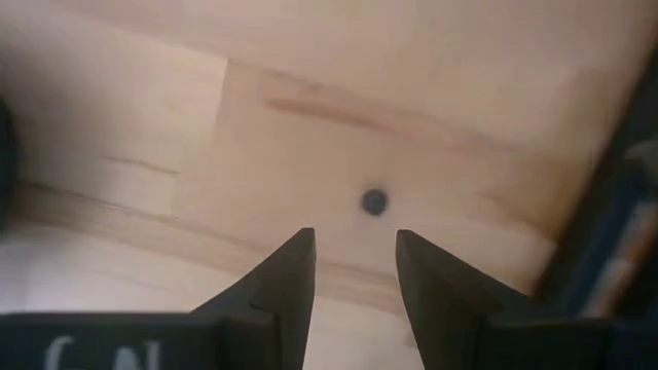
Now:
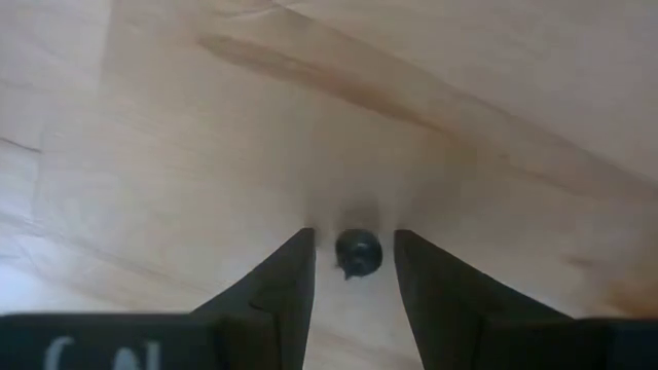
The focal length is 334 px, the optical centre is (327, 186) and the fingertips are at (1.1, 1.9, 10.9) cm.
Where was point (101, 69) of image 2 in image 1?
[215, 123]
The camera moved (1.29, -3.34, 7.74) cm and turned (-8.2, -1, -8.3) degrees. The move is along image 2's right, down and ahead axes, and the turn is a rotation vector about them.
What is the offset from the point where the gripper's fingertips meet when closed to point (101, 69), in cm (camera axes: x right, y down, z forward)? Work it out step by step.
In image 1: (215, 123)
Lens distortion: small
Corrected for the turn = (215, 123) rotated by (8.2, 1, 8.3) degrees = (231, 56)
Disparity in x = 231 - 101 = 130 px
Pixels from centre = 231 - 327 = -96 px
Depth = (focal length * move right - pixels from centre * move ahead) / disparity = (334 * 1.29 - (-96) * 7.74) / 130 = (430.86 - (-743.04)) / 130 = 1173.9 / 130 = 9.0 cm
Right of the camera = (x - centre x) * depth / focal length = (101 - 327) * 9.0 / 334 = -6.1 cm
Down from the camera = (y - centre y) * depth / focal length = (69 - 186) * 9.0 / 334 = -3.2 cm
Offset = (right, down, depth) - fingertips = (-6.1, -3.2, 9.0) - (1.1, 1.9, 10.9) = (-7.2, -5.1, -1.9) cm
Would closing now pinch that exact spot? no
